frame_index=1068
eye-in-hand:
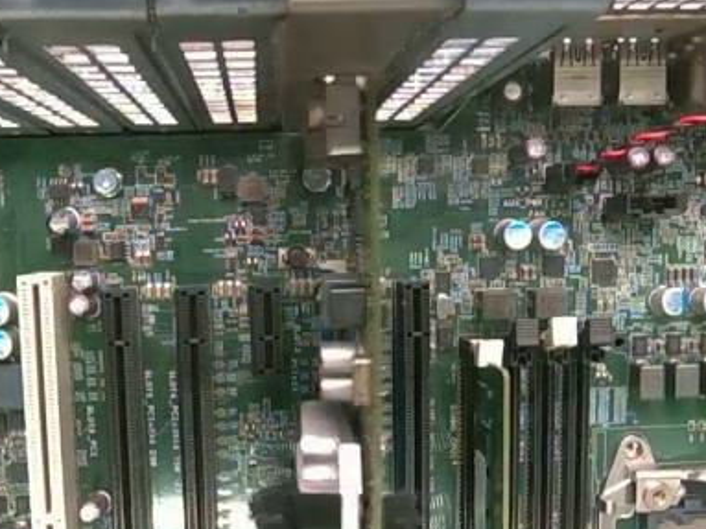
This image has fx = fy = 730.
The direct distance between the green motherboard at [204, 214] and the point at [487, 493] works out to 10.9 centimetres.
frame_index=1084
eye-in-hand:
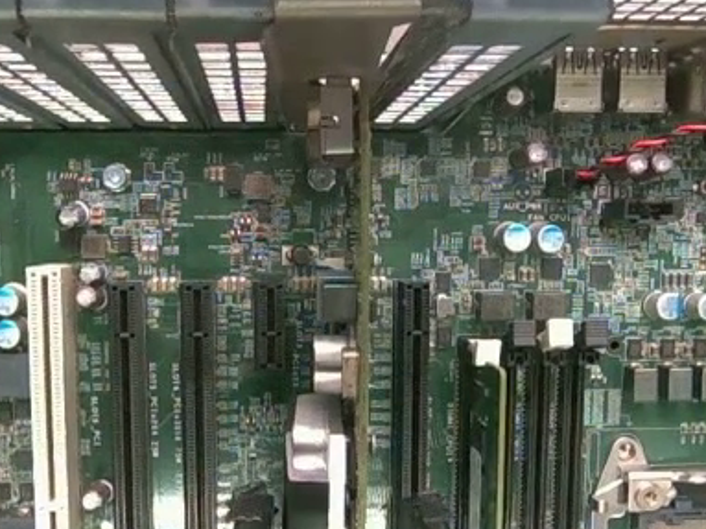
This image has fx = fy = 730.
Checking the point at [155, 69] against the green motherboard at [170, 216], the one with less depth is the point at [155, 69].
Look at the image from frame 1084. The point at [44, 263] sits 20.1 centimetres from the camera.
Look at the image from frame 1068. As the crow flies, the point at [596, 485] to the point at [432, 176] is 10.4 centimetres.
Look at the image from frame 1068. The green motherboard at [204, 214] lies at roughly 20.2 centimetres from the camera.
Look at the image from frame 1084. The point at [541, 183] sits 21.8 centimetres from the camera.
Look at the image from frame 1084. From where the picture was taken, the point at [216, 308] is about 20.8 centimetres away.
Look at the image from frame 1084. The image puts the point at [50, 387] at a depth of 19.3 centimetres.
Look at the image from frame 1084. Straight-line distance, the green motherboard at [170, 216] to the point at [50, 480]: 8.1 centimetres.
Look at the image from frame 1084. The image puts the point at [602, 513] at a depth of 22.3 centimetres.
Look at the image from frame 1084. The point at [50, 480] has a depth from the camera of 19.3 centimetres.
